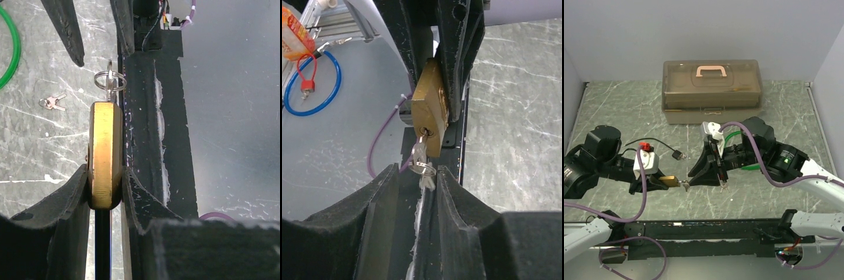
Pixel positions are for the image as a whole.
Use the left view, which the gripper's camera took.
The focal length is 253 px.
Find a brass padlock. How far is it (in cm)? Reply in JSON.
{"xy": [105, 146], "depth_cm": 10.4}
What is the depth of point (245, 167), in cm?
45.1
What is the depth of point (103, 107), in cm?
10.5
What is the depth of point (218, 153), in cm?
45.7
